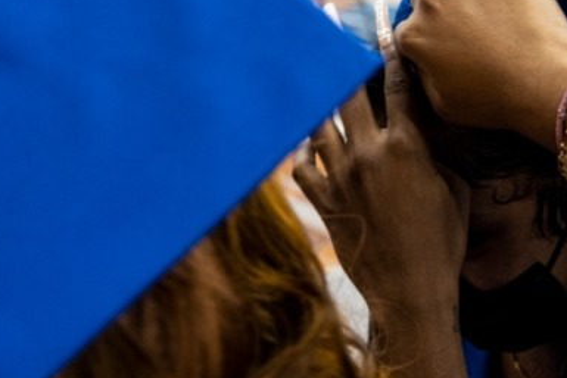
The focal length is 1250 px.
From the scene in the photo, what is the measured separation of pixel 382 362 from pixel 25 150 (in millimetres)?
472

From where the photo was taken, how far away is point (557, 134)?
2.97 feet

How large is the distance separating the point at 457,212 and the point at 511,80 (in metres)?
0.23

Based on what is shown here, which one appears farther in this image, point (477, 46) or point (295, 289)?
point (477, 46)

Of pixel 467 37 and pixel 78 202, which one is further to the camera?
pixel 467 37

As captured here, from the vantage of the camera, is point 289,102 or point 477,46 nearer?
point 289,102

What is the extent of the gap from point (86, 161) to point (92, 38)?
7cm

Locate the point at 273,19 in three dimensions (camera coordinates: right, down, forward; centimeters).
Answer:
(-1, -10, 75)

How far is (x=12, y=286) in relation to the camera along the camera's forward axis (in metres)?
0.70

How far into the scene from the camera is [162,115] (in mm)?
724

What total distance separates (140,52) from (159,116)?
0.04 m

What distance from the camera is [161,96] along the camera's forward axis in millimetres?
729

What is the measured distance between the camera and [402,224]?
3.61 ft

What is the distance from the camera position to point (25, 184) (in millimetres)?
720

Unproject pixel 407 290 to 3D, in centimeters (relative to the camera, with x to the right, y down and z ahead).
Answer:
(11, 9, 111)

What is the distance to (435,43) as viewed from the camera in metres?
0.99

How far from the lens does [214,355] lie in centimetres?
69

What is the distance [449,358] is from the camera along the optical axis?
1128 mm

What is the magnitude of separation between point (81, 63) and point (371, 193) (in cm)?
42

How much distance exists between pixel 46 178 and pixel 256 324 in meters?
0.15

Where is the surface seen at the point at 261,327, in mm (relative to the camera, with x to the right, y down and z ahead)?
(-12, 81, 738)
